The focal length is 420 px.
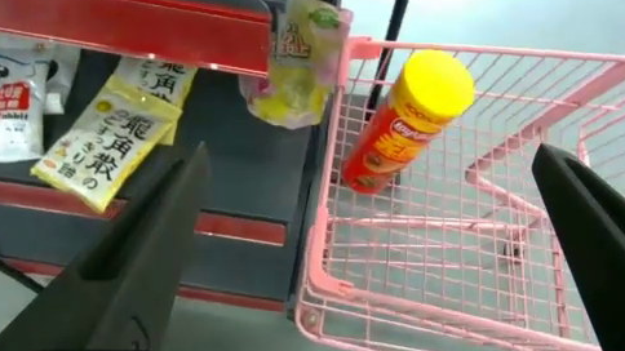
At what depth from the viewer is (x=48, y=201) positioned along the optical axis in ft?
2.133

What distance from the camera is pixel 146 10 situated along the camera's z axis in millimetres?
257

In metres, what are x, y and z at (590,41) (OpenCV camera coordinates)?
(1.074, -0.516, 1.560)

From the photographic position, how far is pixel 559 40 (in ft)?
5.096

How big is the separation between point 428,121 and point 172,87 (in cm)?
45.9

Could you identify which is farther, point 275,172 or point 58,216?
point 58,216

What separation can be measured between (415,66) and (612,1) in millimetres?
1811

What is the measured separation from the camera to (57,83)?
676 mm

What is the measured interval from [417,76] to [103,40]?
0.247 m

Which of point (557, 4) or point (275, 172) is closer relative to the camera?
point (275, 172)

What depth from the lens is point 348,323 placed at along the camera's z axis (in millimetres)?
1047

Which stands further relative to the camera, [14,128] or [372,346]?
[372,346]

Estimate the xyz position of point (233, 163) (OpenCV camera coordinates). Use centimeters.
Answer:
(-12.1, -1.8, 66.5)

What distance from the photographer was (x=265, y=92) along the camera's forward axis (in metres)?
0.648

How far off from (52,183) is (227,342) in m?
0.594

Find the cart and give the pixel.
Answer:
(468,275)

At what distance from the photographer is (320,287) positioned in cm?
38.5

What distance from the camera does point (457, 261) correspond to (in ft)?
3.800
